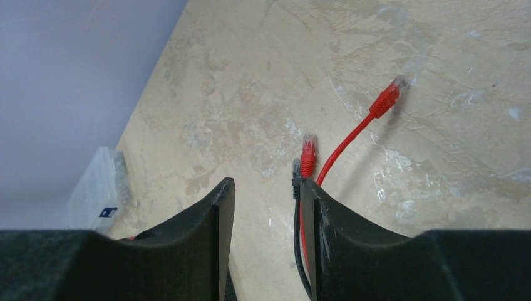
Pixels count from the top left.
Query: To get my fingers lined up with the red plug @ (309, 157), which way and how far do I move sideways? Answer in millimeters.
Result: Probably 42 millimeters right.
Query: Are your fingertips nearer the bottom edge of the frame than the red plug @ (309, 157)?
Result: Yes.
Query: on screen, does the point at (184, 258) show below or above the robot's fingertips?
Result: The point at (184, 258) appears below the robot's fingertips in the 2D image.
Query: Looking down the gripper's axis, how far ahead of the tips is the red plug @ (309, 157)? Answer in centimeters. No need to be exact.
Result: 11 centimeters ahead.
